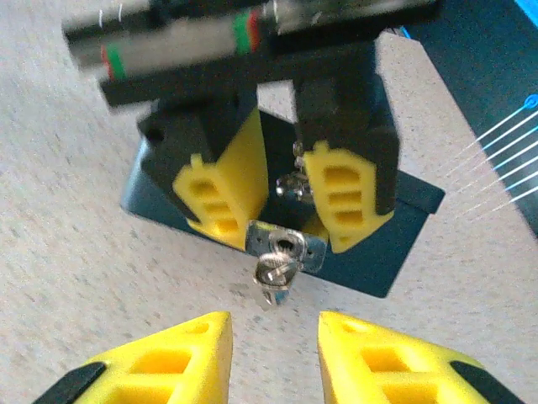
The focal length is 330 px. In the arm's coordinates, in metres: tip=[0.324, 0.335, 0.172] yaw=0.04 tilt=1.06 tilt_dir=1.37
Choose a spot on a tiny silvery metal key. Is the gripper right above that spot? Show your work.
Tiny silvery metal key: at (274, 273)
Where the gripper would land: (183, 375)
Gap right in the picture ≈ 0.006 m
Gap up in the picture ≈ 0.022 m
Picture right, in the arm's axes = (cos(yaw), sin(yaw)) = (cos(0.04), sin(0.04)) = (0.999, 0.040)
Picture up, in the arm's axes = (-sin(yaw), cos(yaw)) = (-0.040, 0.999)
Move = gap right × picture right + gap up × picture up = 0.006 × (0.999, 0.040) + 0.022 × (-0.040, 0.999) = (0.005, 0.022) m
New position = tip + move = (0.324, 0.335) + (0.005, 0.022) = (0.329, 0.357) m
Length of the move = √(0.005² + 0.022²) = 0.023 m
Lined up (within 0.02 m)? 0.023 ≥ 0.02, so no
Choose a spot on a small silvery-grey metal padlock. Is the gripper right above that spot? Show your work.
Small silvery-grey metal padlock: at (282, 241)
Where the gripper would land: (183, 375)
Gap right in the picture ≈ 0.009 m
Gap up in the picture ≈ 0.034 m
Picture right, in the arm's axes = (cos(yaw), sin(yaw)) = (cos(0.04), sin(0.04)) = (0.999, 0.040)
Picture up, in the arm's axes = (-sin(yaw), cos(yaw)) = (-0.040, 0.999)
Move = gap right × picture right + gap up × picture up = 0.009 × (0.999, 0.040) + 0.034 × (-0.040, 0.999) = (0.008, 0.034) m
New position = tip + move = (0.324, 0.335) + (0.008, 0.034) = (0.332, 0.369) m
Length of the move = √(0.008² + 0.034²) = 0.035 m
Lined up (within 0.02 m)? 0.035 ≥ 0.02, so no
